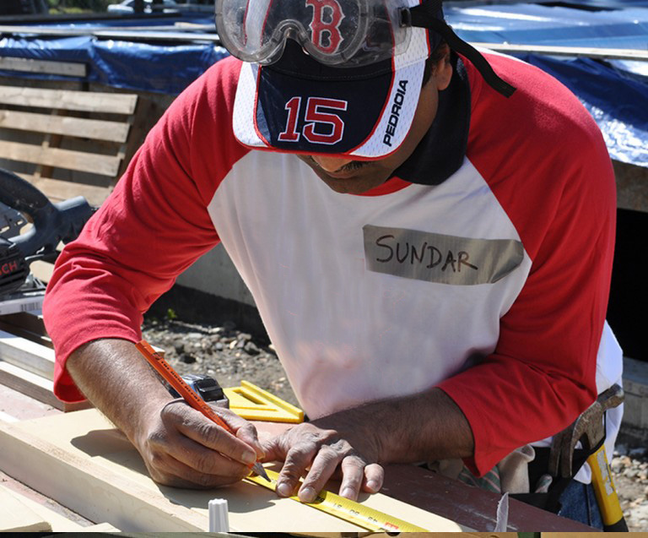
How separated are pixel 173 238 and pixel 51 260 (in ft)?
12.6

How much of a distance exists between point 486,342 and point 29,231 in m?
2.23

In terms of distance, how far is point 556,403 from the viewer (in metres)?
1.90

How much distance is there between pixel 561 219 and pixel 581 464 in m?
0.65

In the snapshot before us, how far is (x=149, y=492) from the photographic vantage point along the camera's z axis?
1546 mm

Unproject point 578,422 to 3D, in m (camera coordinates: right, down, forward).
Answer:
(0.58, 0.35, 2.08)

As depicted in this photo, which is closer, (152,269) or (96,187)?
(152,269)

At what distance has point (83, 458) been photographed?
66.3 inches

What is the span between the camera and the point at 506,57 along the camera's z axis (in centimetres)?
207

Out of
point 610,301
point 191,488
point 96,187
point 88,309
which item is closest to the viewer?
point 191,488

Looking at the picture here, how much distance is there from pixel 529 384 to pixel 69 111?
6.26 meters

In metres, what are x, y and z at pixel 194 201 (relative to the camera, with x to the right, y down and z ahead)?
(-0.31, -0.16, 2.19)

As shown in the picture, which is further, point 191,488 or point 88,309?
point 88,309

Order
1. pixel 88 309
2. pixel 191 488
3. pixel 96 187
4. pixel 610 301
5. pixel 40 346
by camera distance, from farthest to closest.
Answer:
pixel 96 187 → pixel 610 301 → pixel 40 346 → pixel 88 309 → pixel 191 488

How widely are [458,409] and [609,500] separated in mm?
626

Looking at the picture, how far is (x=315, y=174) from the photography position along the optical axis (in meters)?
2.03

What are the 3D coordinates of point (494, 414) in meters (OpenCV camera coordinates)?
(0.35, 0.30, 1.87)

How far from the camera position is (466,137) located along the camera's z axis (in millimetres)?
1867

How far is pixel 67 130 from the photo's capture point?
23.5 ft

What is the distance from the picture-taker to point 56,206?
12.2ft

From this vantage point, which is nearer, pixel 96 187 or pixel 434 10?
pixel 434 10

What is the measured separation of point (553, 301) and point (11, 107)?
6.94m

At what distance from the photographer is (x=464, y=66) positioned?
190cm
